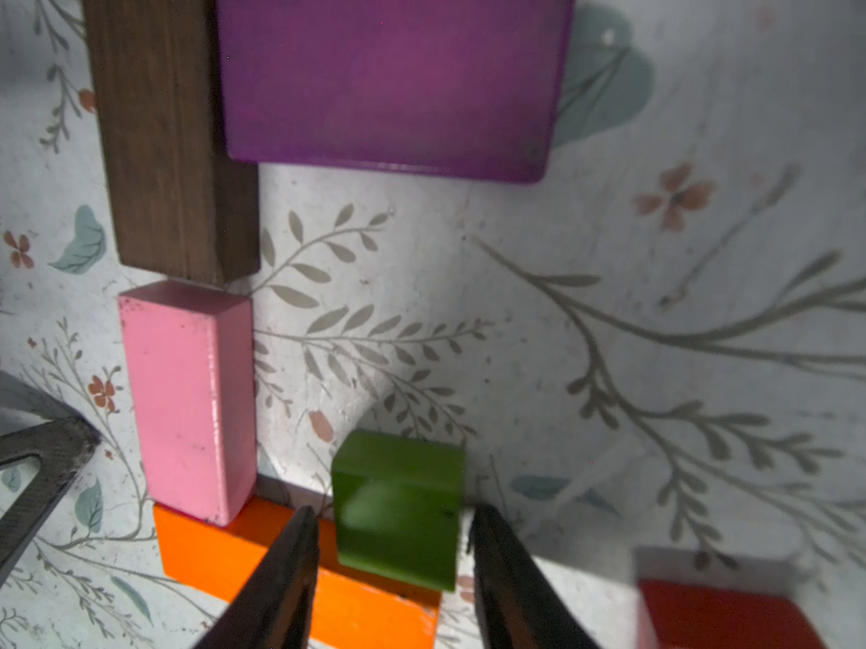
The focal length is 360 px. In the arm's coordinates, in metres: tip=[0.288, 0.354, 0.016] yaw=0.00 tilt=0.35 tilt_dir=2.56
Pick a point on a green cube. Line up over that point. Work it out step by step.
Green cube: at (396, 478)
Going straight down, the gripper lands at: (402, 525)
Gap right in the image ≈ 0.001 m
Gap up in the image ≈ 0.020 m
Image right, in the arm's axes = (cos(yaw), sin(yaw)) = (cos(0.00), sin(0.00)) = (1.000, 0.000)
Image up, in the arm's axes = (-sin(yaw), cos(yaw)) = (0.000, 1.000)
Move = gap right × image right + gap up × image up = 0.001 × (1.000, 0.000) + 0.020 × (0.000, 1.000) = (0.001, 0.020) m
New position = tip + move = (0.288, 0.354) + (0.001, 0.020) = (0.289, 0.374) m
Distance to move = √(0.001² + 0.020²) = 0.02002 m
Already lined up (within 0.02 m)? 0.02002 ≥ 0.02, so no
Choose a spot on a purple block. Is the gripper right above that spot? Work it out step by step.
Purple block: at (418, 86)
Going straight down, the gripper lands at: (402, 525)
Gap right in the image ≈ 0.005 m
Gap up in the image ≈ 0.092 m
Image right, in the arm's axes = (cos(yaw), sin(yaw)) = (cos(0.00), sin(0.00)) = (1.000, 0.000)
Image up, in the arm's axes = (-sin(yaw), cos(yaw)) = (0.000, 1.000)
Move = gap right × image right + gap up × image up = 0.005 × (1.000, 0.000) + 0.092 × (0.000, 1.000) = (0.005, 0.092) m
New position = tip + move = (0.288, 0.354) + (0.005, 0.092) = (0.293, 0.446) m
Distance to move = √(0.005² + 0.092²) = 0.092 m
Lined up (within 0.02 m)? 0.092 ≥ 0.02, so no
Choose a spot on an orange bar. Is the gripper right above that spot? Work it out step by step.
Orange bar: at (371, 611)
Going straight down, the gripper lands at: (402, 525)
Gap right in the image ≈ -0.007 m
Gap up in the image ≈ -0.022 m
Image right, in the arm's axes = (cos(yaw), sin(yaw)) = (cos(0.00), sin(0.00)) = (1.000, 0.000)
Image up, in the arm's axes = (-sin(yaw), cos(yaw)) = (0.000, 1.000)
Move = gap right × image right + gap up × image up = -0.007 × (1.000, 0.000) + (-0.022) × (0.000, 1.000) = (-0.007, -0.022) m
New position = tip + move = (0.288, 0.354) + (-0.007, -0.022) = (0.281, 0.332) m
Distance to move = √((-0.007)² + (-0.022)²) = 0.023 m
Lined up (within 0.02 m)? 0.023 ≥ 0.02, so no
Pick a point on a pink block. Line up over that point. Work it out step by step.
Pink block: at (187, 325)
Going straight down, the gripper lands at: (402, 525)
Gap right in the image ≈ -0.051 m
Gap up in the image ≈ 0.049 m
Image right, in the arm's axes = (cos(yaw), sin(yaw)) = (cos(0.00), sin(0.00)) = (1.000, 0.000)
Image up, in the arm's axes = (-sin(yaw), cos(yaw)) = (0.000, 1.000)
Move = gap right × image right + gap up × image up = -0.051 × (1.000, 0.000) + 0.049 × (0.000, 1.000) = (-0.051, 0.049) m
New position = tip + move = (0.288, 0.354) + (-0.051, 0.049) = (0.237, 0.403) m
Distance to move = √((-0.051)² + 0.049²) = 0.071 m
Already lined up (within 0.02 m)? 0.071 ≥ 0.02, so no
